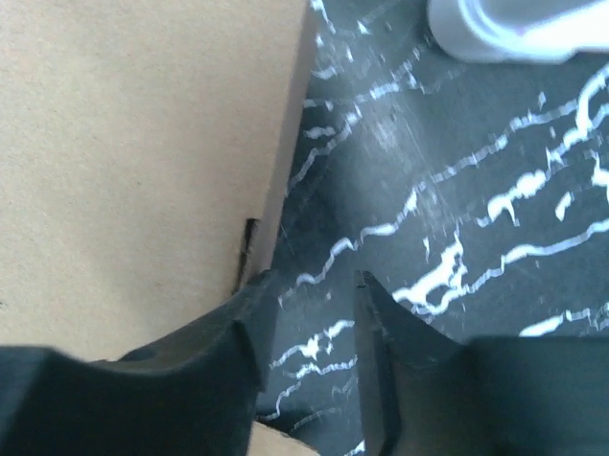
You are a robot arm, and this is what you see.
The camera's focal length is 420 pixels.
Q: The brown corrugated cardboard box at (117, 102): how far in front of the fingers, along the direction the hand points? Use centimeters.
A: 6 cm
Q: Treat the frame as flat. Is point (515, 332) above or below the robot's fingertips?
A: below
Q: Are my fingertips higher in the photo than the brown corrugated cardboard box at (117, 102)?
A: no
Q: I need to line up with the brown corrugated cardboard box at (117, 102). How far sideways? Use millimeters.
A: left by 78 mm
